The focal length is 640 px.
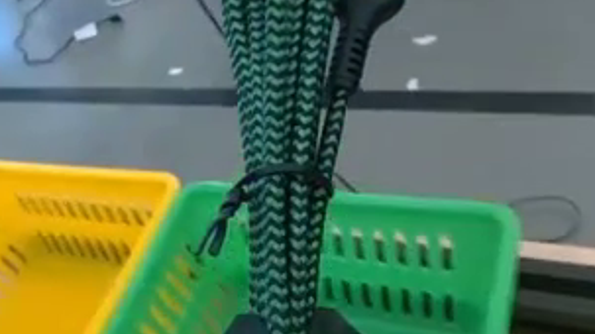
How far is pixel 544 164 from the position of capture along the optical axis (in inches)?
52.98

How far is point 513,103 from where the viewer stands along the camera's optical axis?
1487mm

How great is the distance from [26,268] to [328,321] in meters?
0.233

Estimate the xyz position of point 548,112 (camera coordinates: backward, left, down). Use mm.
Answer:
(-1442, -525, -109)

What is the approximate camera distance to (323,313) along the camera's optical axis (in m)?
0.104

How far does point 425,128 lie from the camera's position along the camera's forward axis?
1.497m

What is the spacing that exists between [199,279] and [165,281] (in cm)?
1.7

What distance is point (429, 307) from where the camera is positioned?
0.224 metres

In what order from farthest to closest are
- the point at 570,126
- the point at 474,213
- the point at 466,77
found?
the point at 466,77, the point at 570,126, the point at 474,213

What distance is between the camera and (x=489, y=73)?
157.0 cm

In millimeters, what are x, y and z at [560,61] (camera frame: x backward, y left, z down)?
(-1545, -584, -230)

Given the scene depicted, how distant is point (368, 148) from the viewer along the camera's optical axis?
4.915 ft

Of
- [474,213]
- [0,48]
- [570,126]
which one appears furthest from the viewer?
[0,48]

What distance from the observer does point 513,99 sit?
1.497 metres

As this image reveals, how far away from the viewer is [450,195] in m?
1.342

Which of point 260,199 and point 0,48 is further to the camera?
point 0,48

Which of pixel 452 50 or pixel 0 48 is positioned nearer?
pixel 452 50

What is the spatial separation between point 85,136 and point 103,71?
31.4cm

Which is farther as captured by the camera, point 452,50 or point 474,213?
point 452,50

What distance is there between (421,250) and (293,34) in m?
0.116

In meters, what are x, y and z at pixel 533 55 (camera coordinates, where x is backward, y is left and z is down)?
(-1.578, -0.535, -0.250)

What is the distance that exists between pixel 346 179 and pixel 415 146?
16.9 cm

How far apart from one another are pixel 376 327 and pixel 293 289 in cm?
14.0
